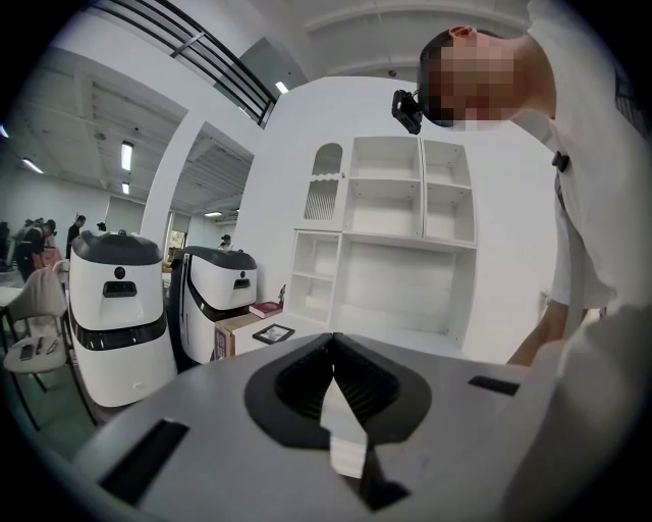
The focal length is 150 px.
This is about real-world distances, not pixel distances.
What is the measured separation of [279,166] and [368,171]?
0.99 meters

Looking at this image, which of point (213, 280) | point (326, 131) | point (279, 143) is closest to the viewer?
point (213, 280)

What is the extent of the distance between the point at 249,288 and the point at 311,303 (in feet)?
1.74

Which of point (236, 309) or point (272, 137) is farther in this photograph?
point (272, 137)

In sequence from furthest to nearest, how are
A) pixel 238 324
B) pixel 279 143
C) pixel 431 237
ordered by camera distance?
1. pixel 279 143
2. pixel 238 324
3. pixel 431 237

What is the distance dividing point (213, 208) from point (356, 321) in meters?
5.87

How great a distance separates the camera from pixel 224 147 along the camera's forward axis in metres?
1.49

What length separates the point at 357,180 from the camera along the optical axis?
824 mm

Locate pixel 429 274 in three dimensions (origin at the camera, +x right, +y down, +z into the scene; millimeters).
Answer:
(636, 93, 884)

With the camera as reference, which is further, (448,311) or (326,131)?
(326,131)

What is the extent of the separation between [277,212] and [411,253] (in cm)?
120.2

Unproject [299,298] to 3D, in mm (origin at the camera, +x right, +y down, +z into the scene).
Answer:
(-205, 253, 992)

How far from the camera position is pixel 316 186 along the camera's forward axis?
866 mm

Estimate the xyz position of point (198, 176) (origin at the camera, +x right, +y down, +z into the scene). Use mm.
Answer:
(-2897, -1835, 2522)

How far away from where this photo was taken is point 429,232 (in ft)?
2.90

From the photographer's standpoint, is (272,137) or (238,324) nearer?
(238,324)

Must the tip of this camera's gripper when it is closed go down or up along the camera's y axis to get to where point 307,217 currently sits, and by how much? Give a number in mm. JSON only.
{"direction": "up", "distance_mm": 300}

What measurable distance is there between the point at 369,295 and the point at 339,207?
602 mm

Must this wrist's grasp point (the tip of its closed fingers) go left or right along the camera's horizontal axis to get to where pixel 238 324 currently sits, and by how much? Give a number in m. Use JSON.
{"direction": "left", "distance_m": 0.504}

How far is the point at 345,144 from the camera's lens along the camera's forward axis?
2.692 ft

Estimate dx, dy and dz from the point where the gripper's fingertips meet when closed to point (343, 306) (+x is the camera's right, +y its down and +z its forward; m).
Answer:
(0.086, 0.260, 0.904)

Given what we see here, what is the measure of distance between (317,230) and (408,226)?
58.2 centimetres

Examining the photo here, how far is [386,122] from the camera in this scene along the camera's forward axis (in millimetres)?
1031

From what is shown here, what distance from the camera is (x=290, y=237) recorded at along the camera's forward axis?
130.6 centimetres

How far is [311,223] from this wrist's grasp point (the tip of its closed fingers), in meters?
0.80

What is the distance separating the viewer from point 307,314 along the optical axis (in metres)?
0.89

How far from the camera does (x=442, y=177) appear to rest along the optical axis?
0.86 metres
